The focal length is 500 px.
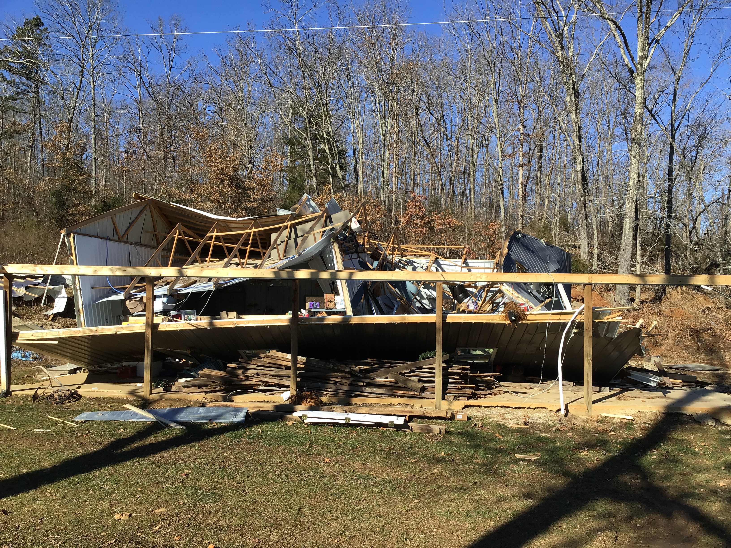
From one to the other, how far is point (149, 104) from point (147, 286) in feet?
101

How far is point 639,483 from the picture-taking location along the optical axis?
17.4 feet

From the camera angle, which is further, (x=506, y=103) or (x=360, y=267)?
(x=506, y=103)

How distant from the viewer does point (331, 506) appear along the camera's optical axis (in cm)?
457

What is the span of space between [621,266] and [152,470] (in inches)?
659

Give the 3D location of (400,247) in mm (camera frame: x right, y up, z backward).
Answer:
(993, 755, -13859)

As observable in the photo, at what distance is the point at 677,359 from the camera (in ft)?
48.5

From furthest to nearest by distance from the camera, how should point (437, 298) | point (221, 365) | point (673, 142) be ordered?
point (673, 142) > point (221, 365) > point (437, 298)

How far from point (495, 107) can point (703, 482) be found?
81.1ft

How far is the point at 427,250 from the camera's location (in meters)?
24.8

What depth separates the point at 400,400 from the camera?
8.08 metres

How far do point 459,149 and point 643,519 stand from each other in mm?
30801

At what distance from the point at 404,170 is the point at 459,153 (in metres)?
4.37

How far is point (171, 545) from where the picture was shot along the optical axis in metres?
3.76

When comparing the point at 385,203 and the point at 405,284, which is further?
the point at 385,203

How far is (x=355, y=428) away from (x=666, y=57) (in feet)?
74.0

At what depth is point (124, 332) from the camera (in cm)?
869

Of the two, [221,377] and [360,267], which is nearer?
[221,377]

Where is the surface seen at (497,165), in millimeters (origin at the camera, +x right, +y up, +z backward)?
(8081, 6664, -30438)

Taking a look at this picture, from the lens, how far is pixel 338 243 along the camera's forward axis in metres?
11.3

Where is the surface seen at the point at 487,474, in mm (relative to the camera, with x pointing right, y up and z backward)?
(1346, -2213, -5480)

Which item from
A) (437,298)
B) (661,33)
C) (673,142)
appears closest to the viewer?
(437,298)

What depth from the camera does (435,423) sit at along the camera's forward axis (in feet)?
23.7
